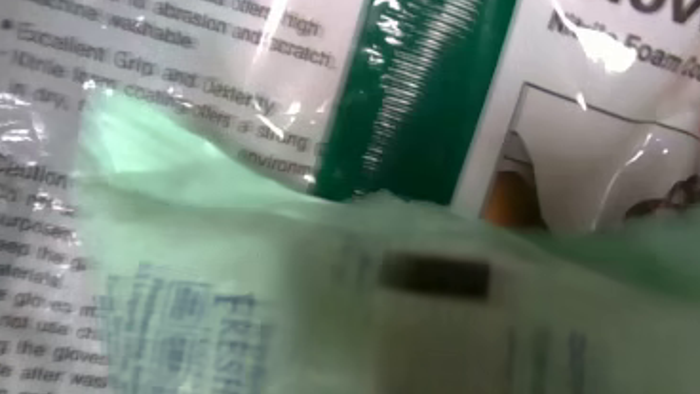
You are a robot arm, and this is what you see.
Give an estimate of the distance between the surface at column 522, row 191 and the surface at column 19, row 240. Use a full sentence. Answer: The surface at column 522, row 191 and the surface at column 19, row 240 sit about 0.069 meters from each other.
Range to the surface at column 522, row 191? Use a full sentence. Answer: In camera coordinates, the surface at column 522, row 191 has a depth of 0.084 meters.
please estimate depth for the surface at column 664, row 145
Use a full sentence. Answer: Measured from the camera, the surface at column 664, row 145 is 0.081 meters away.
